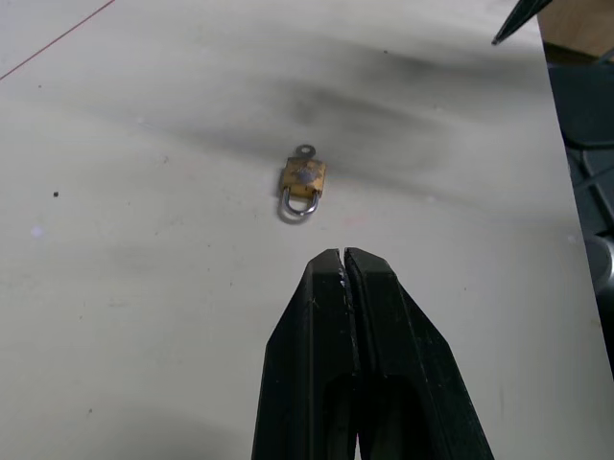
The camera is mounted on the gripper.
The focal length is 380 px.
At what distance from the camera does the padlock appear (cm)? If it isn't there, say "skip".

20.5 cm

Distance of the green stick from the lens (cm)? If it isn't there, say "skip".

skip

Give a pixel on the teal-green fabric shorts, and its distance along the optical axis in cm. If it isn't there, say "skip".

skip

